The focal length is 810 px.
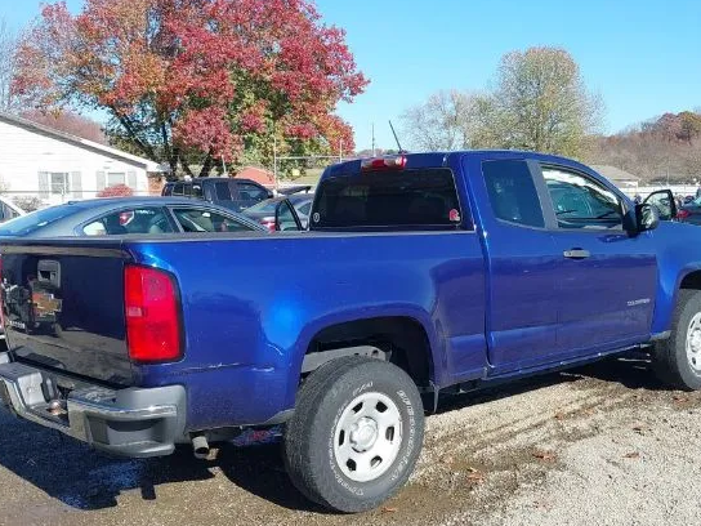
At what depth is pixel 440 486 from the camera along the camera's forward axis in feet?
15.0

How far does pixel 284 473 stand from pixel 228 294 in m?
1.66

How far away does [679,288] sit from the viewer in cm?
636

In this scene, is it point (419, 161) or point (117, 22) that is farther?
point (117, 22)

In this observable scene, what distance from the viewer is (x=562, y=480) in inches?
180

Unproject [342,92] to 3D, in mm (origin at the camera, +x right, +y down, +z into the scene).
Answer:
(-317, -7372, 35851)

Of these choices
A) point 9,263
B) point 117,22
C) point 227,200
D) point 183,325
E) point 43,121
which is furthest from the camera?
point 43,121

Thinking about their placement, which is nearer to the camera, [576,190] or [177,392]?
[177,392]

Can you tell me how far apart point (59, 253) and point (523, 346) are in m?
2.72

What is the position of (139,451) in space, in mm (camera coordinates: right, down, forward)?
(-922, 833, 3640)

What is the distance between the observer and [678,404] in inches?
238

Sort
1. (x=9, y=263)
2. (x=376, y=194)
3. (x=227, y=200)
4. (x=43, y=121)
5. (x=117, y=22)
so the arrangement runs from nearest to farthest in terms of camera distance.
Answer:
(x=9, y=263), (x=376, y=194), (x=227, y=200), (x=117, y=22), (x=43, y=121)

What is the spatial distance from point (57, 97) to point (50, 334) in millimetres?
33183

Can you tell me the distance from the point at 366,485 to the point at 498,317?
1325 millimetres

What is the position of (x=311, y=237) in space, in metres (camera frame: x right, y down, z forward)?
(-0.19, -0.12, 4.02)

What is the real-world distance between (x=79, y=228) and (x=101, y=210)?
272 mm

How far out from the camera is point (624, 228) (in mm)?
5838

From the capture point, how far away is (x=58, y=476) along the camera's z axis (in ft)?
16.4

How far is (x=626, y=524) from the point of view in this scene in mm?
3954

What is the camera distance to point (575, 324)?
17.6 feet

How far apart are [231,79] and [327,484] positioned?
30.1m

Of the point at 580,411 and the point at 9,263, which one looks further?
the point at 580,411

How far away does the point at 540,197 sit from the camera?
5.33 metres
